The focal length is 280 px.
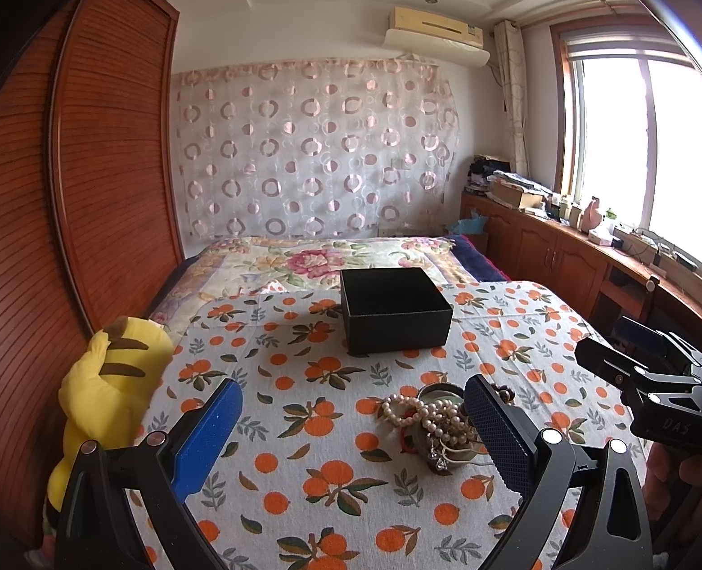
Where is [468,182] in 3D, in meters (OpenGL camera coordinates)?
(1.030, 0.922, -2.183)

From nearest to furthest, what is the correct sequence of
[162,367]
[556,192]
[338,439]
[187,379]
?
[338,439], [187,379], [162,367], [556,192]

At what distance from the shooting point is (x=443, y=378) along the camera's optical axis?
29.1 centimetres

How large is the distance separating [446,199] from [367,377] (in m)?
2.254

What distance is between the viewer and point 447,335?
330 millimetres

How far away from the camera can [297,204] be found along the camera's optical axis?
6.889 feet

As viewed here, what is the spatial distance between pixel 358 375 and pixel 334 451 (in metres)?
0.100

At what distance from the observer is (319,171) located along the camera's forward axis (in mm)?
2012

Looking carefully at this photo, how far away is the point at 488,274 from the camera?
1176mm

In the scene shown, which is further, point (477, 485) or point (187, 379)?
point (187, 379)

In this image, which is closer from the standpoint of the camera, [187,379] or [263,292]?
[187,379]

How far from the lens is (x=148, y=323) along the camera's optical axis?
482mm

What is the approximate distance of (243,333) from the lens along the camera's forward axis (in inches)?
14.32

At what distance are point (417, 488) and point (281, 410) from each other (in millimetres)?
151

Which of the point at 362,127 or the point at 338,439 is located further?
the point at 362,127

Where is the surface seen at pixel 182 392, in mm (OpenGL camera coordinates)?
(-195, -121, -259)

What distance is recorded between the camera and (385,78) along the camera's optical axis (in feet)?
5.625

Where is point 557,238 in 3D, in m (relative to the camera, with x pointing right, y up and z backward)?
(1.173, 0.287, -1.241)

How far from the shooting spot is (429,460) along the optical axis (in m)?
0.193

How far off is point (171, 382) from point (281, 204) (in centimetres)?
198.8

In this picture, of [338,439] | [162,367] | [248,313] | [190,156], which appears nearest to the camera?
[338,439]

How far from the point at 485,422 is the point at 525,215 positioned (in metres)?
1.845

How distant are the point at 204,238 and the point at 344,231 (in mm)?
1186
